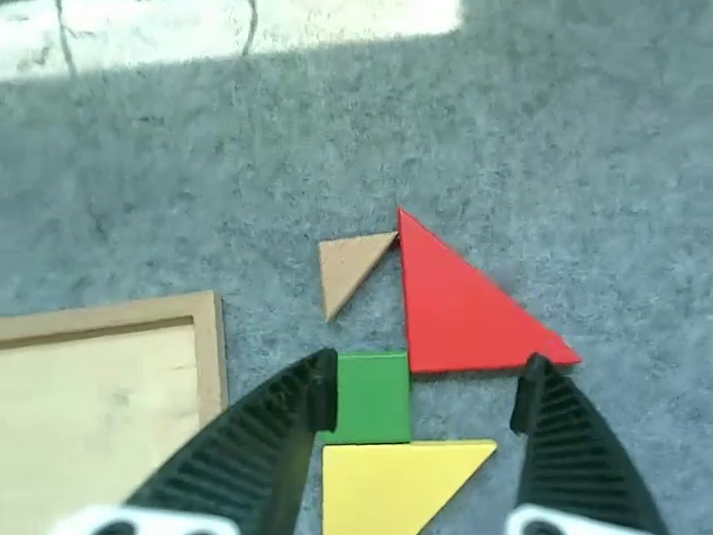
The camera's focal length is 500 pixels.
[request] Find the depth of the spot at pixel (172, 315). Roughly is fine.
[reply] 9 inches
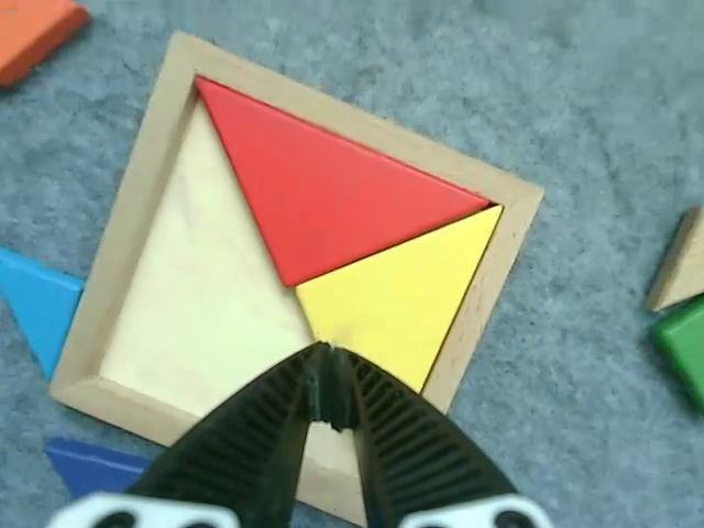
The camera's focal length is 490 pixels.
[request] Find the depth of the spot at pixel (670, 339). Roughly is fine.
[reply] 6 inches
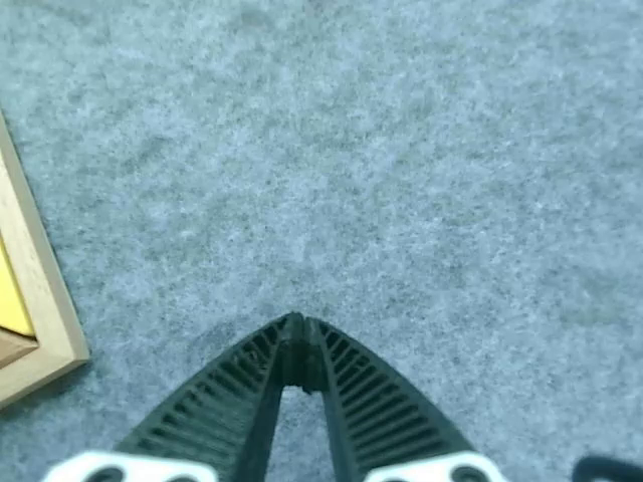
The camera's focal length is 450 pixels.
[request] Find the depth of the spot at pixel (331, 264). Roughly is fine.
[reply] 6 inches
